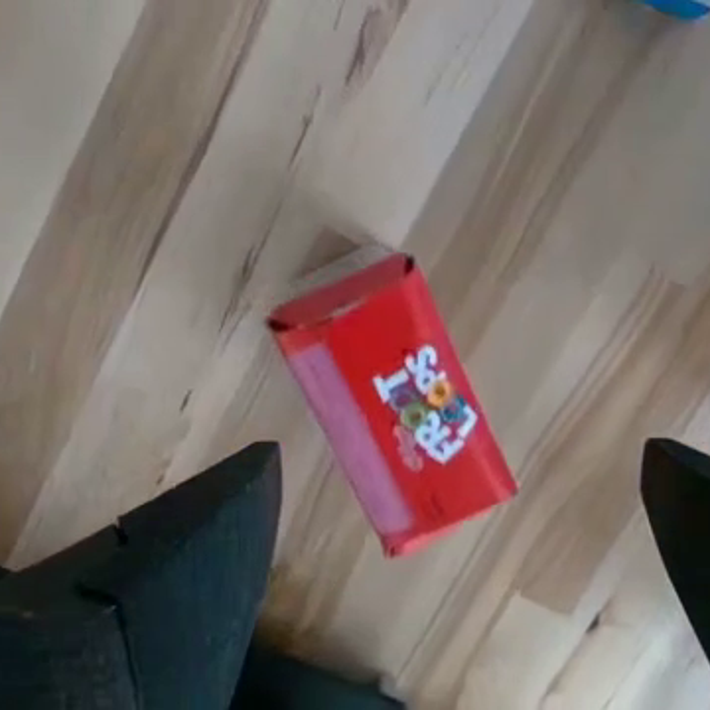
Tell me how wide the red box @ column 359, row 332 is. No need to be exact. Spell it out.
Four centimetres

The red box @ column 359, row 332, length end to end? No need to be exact. Spell it out.
Seven centimetres

Please tell me the depth of the red box @ column 359, row 332 as seen from the camera. No need to be exact. Spell it out.
Sixteen centimetres

